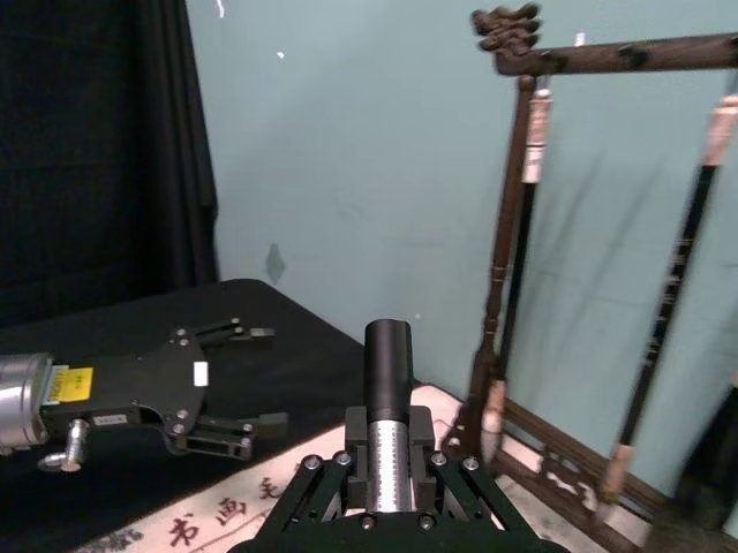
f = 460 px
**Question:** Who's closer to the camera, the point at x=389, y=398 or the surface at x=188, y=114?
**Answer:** the point at x=389, y=398

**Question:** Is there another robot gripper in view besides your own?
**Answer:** Yes, on the left.

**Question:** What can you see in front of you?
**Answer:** My gripper is holding a black and silver cylinder near a dark wooden rack with hanging brushes, with another robot gripper over a black-covered surface on the left and a mat with dark written characters below.

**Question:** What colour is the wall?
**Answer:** Pale blue-green.

